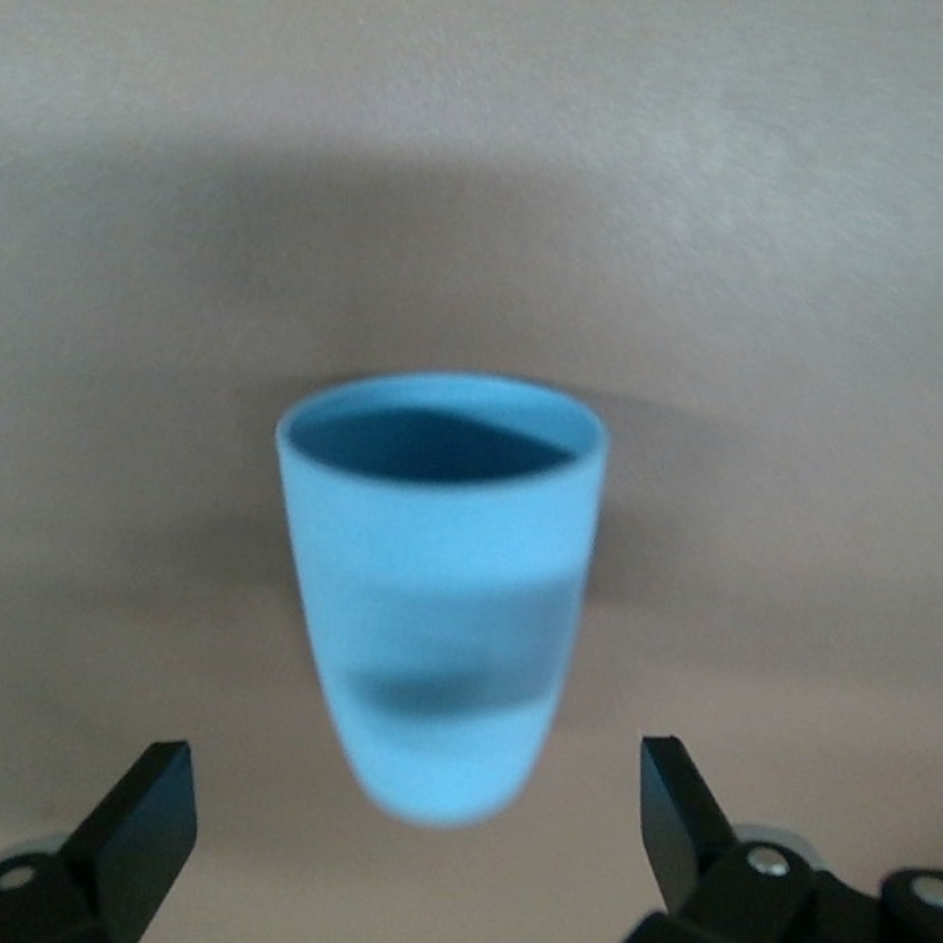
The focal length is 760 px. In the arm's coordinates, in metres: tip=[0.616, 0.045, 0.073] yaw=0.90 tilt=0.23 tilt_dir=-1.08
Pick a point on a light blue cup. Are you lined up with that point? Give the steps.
Light blue cup: at (460, 649)
Going straight down, the gripper lands at: (425, 718)
Gap right in the picture ≈ 0.008 m
Gap up in the picture ≈ 0.020 m
Picture right, in the arm's axes = (cos(yaw), sin(yaw)) = (cos(0.90), sin(0.90)) = (0.622, 0.783)
Picture up, in the arm's axes = (-sin(yaw), cos(yaw)) = (-0.783, 0.622)
Move = gap right · picture right + gap up · picture up = 0.008 · (0.622, 0.783) + 0.020 · (-0.783, 0.622) = (-0.011, 0.019) m
Goal = tip + move = (0.616, 0.045) + (-0.011, 0.019) = (0.605, 0.064) m
Distance to move = √((-0.011)² + 0.019²) = 0.022 m
Lined up (within 0.02 m)? 0.022 ≥ 0.02, so no
